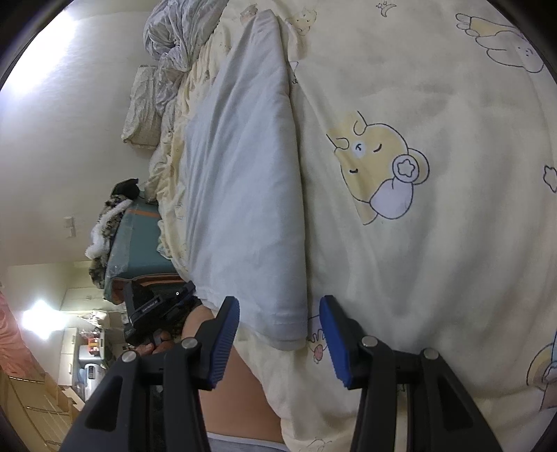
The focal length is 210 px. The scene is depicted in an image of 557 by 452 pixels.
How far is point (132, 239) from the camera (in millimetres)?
536

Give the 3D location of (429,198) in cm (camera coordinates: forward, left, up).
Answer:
(7.2, -6.3, 1.9)

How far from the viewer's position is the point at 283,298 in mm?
136

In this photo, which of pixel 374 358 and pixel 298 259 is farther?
pixel 298 259

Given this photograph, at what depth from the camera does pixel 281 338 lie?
0.446 ft

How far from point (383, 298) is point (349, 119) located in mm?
97

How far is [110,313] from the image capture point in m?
2.166

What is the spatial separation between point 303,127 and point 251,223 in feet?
0.276

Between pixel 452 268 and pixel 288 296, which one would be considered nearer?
pixel 452 268

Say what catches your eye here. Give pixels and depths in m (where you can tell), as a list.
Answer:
- pale grey-white garment (240,167)
- pillow (142,104): 1.020 m
- cream bedspread (434,261): 0.071 m
- crumpled grey blanket (181,31)
- teal box (139,243): 0.528 m

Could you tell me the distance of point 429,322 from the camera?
0.234 feet

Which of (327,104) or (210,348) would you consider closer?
(210,348)

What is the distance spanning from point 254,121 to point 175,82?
4.147 ft

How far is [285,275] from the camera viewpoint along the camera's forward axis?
138 millimetres

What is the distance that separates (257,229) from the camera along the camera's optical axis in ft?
0.532

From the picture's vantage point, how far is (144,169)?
1305 millimetres

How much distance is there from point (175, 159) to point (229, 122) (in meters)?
0.462

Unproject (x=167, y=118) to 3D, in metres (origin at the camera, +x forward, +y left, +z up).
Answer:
(1.055, 0.703, 0.789)
